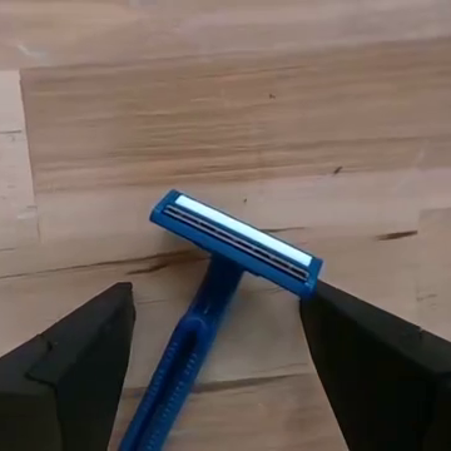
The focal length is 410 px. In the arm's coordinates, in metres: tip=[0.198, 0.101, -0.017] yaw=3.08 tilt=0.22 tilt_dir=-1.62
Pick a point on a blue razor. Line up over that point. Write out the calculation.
Blue razor: pixel (207, 295)
Spot straight below the gripper: (222, 294)
Gap right in the picture ≈ -0.004 m
Gap up in the picture ≈ 0.001 m
Picture right, in the arm's axes = (cos(yaw), sin(yaw)) = (cos(3.08), sin(3.08)) = (-0.998, 0.062)
Picture up, in the arm's axes = (-sin(yaw), cos(yaw)) = (-0.062, -0.998)
Move = gap right · picture right + gap up · picture up = -0.004 · (-0.998, 0.062) + 0.001 · (-0.062, -0.998) = (0.004, -0.001) m
New position = tip + move = (0.198, 0.101) + (0.004, -0.001) = (0.202, 0.100) m
Distance to move = √(0.004² + (-0.001)²) = 0.004 m
Lined up to begin with (within 0.02 m)? 0.004 < 0.02, so yes
